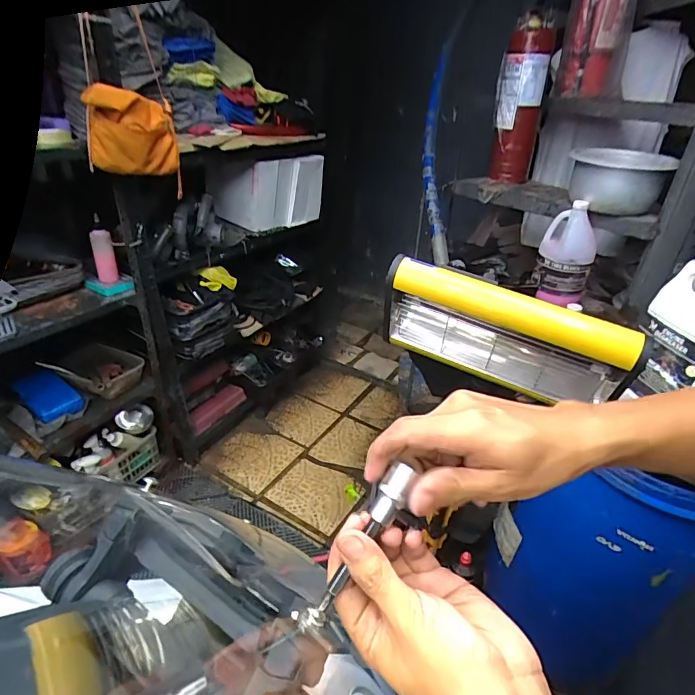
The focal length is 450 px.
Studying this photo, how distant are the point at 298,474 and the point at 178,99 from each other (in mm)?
1339

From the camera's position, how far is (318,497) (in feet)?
5.466

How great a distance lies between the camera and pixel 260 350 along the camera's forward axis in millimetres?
1953

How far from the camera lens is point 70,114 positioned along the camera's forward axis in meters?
1.250

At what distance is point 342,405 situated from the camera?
2.121 m

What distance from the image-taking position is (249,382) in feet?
6.207

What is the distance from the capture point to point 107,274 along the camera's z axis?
1314 millimetres

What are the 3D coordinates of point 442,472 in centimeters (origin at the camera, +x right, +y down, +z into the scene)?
(5.7, 7.6, 27.2)

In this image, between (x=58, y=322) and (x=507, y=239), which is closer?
(x=58, y=322)

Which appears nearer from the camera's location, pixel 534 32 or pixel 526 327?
pixel 526 327

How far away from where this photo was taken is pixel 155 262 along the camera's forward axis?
1.359 meters

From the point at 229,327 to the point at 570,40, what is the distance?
1478mm

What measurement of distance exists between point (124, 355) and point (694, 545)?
155.7cm

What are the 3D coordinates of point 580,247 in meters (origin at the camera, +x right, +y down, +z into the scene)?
(0.660, -0.283, 1.279)

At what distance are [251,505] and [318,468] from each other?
0.298 m

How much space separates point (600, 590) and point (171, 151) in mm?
1385

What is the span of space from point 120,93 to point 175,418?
1048mm

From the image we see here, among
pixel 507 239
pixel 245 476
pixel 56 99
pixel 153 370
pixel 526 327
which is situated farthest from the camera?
pixel 507 239

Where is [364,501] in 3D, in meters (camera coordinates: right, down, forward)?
(0.064, 0.584, 1.705)

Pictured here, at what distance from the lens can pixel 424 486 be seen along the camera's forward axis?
10.49 inches

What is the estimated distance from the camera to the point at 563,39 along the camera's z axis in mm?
1463

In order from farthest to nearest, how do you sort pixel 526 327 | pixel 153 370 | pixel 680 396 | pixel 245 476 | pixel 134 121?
pixel 245 476, pixel 153 370, pixel 134 121, pixel 526 327, pixel 680 396

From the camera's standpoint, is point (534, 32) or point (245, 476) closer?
point (534, 32)
